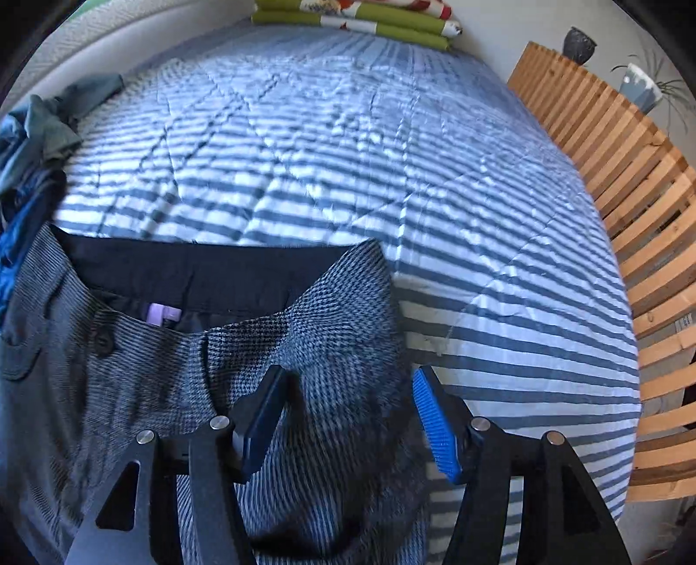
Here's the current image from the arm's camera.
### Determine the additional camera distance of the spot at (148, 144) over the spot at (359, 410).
The spot at (148, 144) is more remote from the camera than the spot at (359, 410) by 9.5 cm.

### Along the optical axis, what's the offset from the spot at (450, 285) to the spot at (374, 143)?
Behind the spot at (450, 285), at a greater camera distance, sits the spot at (374, 143), by 5.6 cm.

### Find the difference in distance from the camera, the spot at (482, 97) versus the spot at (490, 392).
From the viewpoint, the spot at (482, 97) is farther than the spot at (490, 392) by approximately 28.9 cm.

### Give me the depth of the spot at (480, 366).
From the lens, the spot at (480, 366) is about 17.6 cm away.

